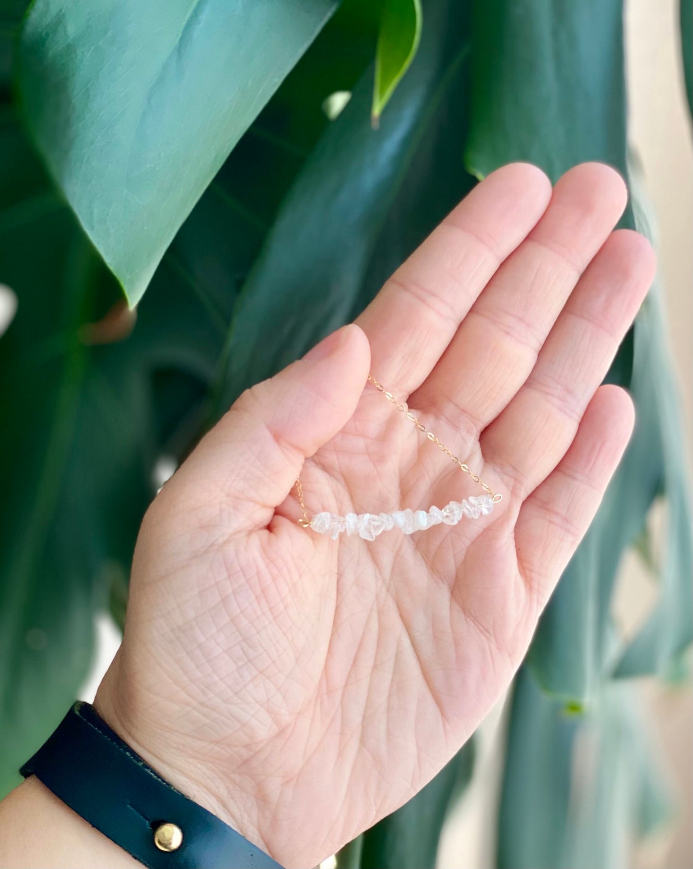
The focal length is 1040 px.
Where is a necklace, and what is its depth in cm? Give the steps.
Position in the image: (405, 515)
Edges: (299, 524), (483, 482)
Span in the image = √((483 − 299)² + (524 − 482)²) = 189 px
Actual span ≈ 4.6 cm
Depth = focal length × actual span ÷ span in the image = 1040 × 4.6 ÷ 189 = 25.3 cm
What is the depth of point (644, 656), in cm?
32.1
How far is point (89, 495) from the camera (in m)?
0.301
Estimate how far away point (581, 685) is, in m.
0.282
